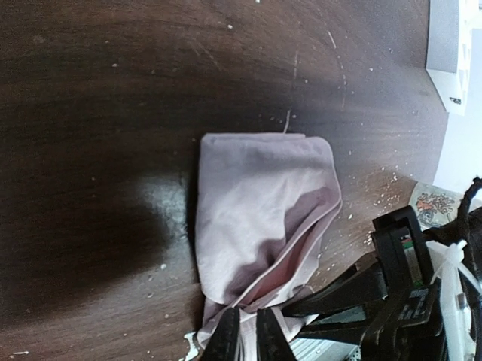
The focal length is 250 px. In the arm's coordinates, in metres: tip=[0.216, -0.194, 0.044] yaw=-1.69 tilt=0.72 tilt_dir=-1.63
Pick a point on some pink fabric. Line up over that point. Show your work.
Pink fabric: pixel (269, 199)
Going straight down, the gripper lands at: (207, 277)
Offset right in the image ~ 0.034 m
Offset up in the image ~ 0.033 m
Image right, in the arm's axes = (cos(yaw), sin(yaw)) = (cos(-1.69), sin(-1.69)) = (-0.119, -0.993)
Image up, in the arm's axes = (-sin(yaw), cos(yaw)) = (0.993, -0.119)
Move = offset right * image right + offset up * image up = 0.034 * (-0.119, -0.993) + 0.033 * (0.993, -0.119) = (0.029, -0.038) m
Target = tip + move = (0.216, -0.194) + (0.029, -0.038) = (0.245, -0.232) m
Distance to move = sqrt(0.029**2 + (-0.038)**2) = 0.048 m
Lined up before moving (within 0.02 m)? 0.048 >= 0.02, so no
